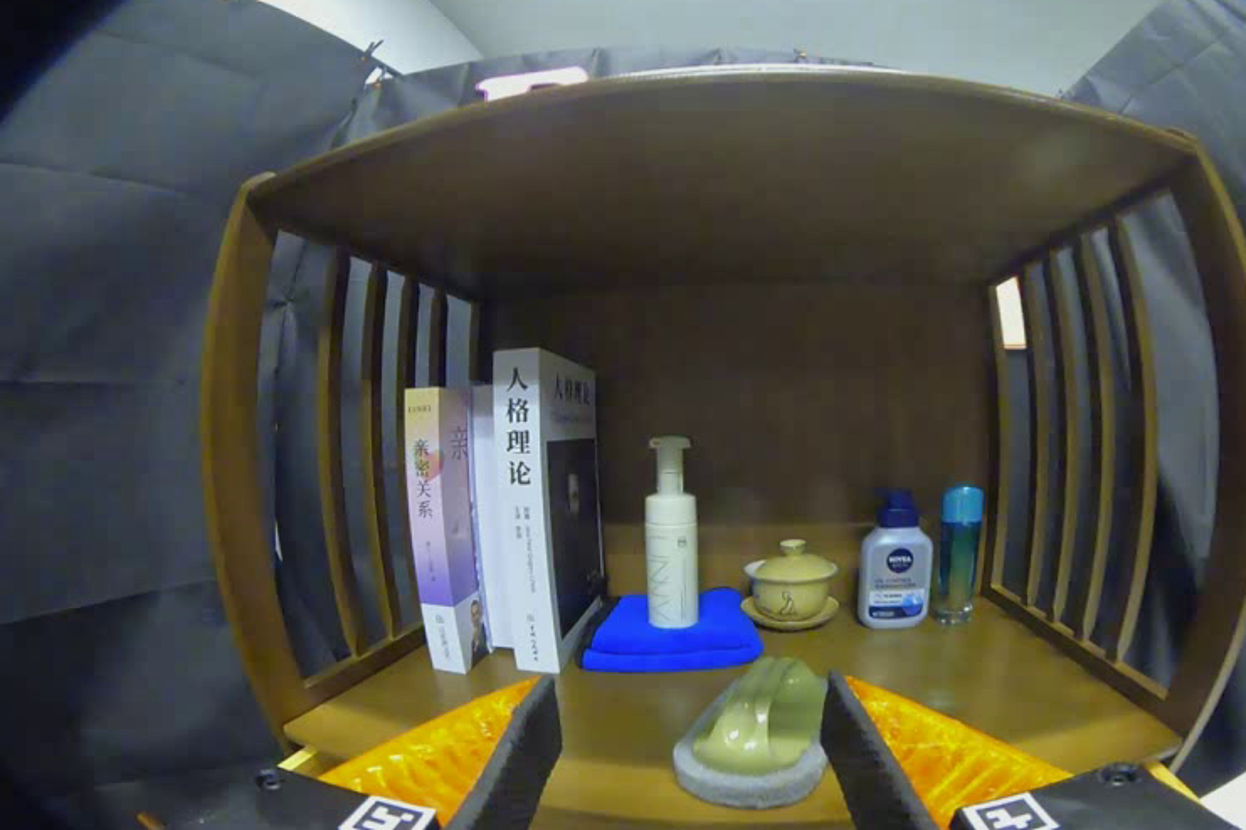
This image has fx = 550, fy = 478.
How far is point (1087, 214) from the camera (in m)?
0.276
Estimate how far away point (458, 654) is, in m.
0.360
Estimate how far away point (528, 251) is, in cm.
39.9
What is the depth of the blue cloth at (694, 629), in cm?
42.2
